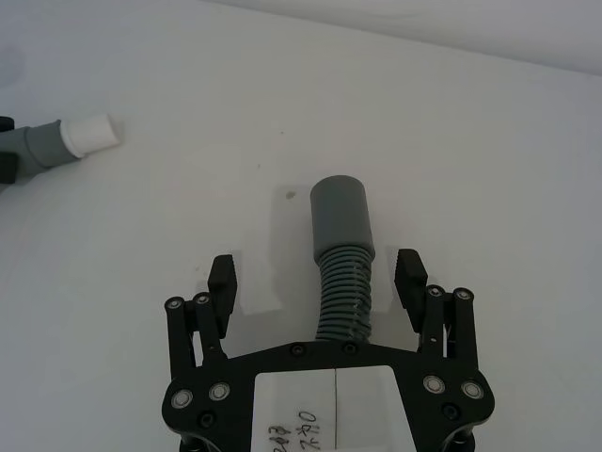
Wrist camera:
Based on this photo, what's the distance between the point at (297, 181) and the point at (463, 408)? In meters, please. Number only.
0.147

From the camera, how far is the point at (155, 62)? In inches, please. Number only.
11.1

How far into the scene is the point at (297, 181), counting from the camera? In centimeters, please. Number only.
21.7

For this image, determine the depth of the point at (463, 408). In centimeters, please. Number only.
10.0

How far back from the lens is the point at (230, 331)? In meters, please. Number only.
0.175

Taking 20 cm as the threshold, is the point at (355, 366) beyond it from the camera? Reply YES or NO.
NO

